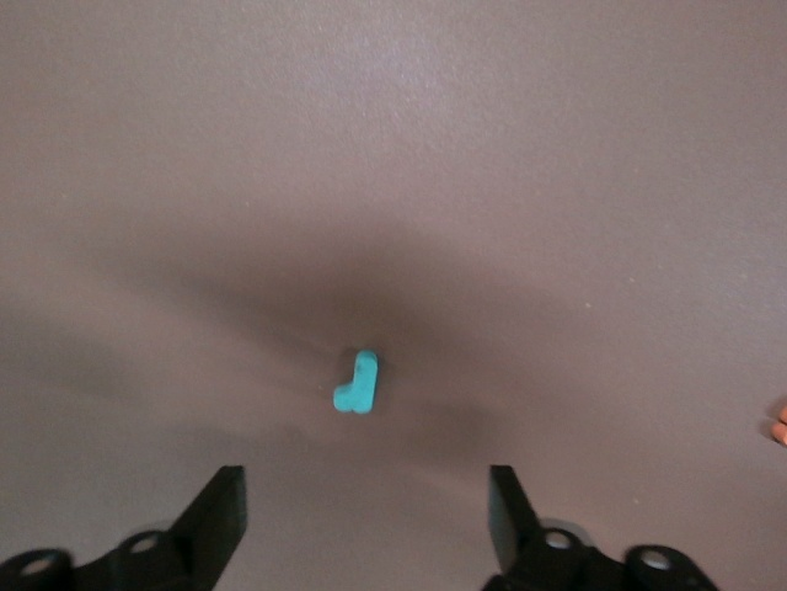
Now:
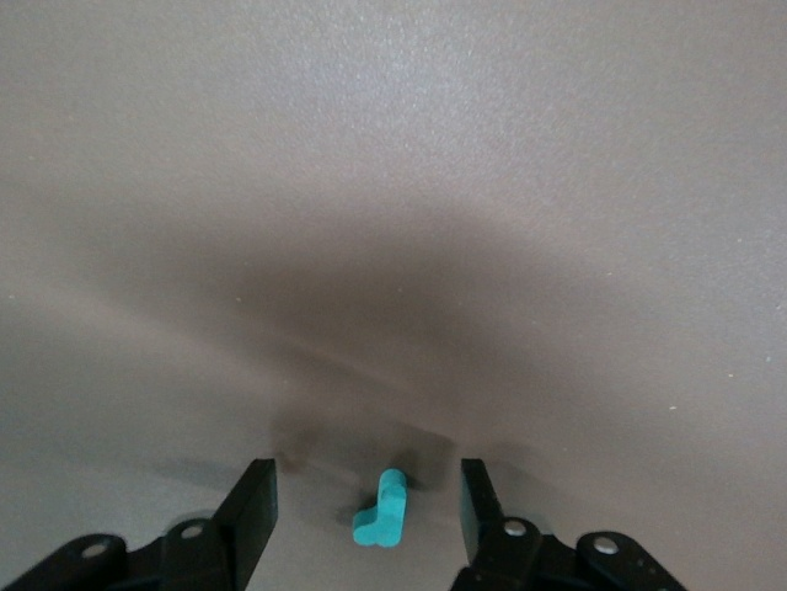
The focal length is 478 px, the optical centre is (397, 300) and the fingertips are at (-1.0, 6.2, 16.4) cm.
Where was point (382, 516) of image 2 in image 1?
[357, 386]
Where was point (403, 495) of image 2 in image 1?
[375, 369]
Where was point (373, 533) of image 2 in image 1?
[349, 400]
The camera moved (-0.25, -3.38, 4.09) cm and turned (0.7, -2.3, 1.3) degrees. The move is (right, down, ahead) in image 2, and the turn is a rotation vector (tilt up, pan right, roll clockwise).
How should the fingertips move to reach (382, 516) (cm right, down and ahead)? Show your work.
In image 1: (357, 386)
Lens distortion: small
Corrected for the turn = (357, 386) rotated by (-0.7, 2.3, -1.3) degrees = (378, 392)
Parallax in y = 392 - 516 = -124 px
Pixels from centre = 392 - 300 = 92 px
Depth = (focal length · move down - pixels from centre · move ahead) / parallax = (478 · (-3.38) - 92 · 4.09) / (-124) = (-1615.64 - 376.28) / (-124) = -1991.92 / (-124) = 16.1 cm
Right of the camera = (x - centre x) · depth / focal length = (382 - 397) · 16.1 / 478 = -0.5 cm
Down from the camera = (y - centre y) · depth / focal length = (516 - 300) · 16.1 / 478 = 7.3 cm
Offset = (right, down, depth) - fingertips = (-0.5, 7.3, 16.1) - (-1.0, 6.2, 16.4) = (0.5, 1.1, -0.3) cm
Between the fingers? maybe
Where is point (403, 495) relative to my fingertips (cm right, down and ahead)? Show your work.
In image 1: (375, 369)
Lens distortion: small
Corrected for the turn = (375, 369) rotated by (-0.7, 2.3, -1.3) degrees = (396, 375)
Parallax in y = 375 - 495 = -120 px
Pixels from centre = 375 - 300 = 75 px
Depth = (focal length · move down - pixels from centre · move ahead) / parallax = (478 · (-3.38) - 75 · 4.09) / (-120) = (-1615.64 - 306.75) / (-120) = -1922.39 / (-120) = 16.0 cm
Right of the camera = (x - centre x) · depth / focal length = (403 - 397) · 16.0 / 478 = 0.2 cm
Down from the camera = (y - centre y) · depth / focal length = (495 - 300) · 16.0 / 478 = 6.5 cm
Offset = (right, down, depth) - fingertips = (0.2, 6.5, 16.0) - (-1.0, 6.2, 16.4) = (1.2, 0.3, -0.4) cm
Between the fingers? yes
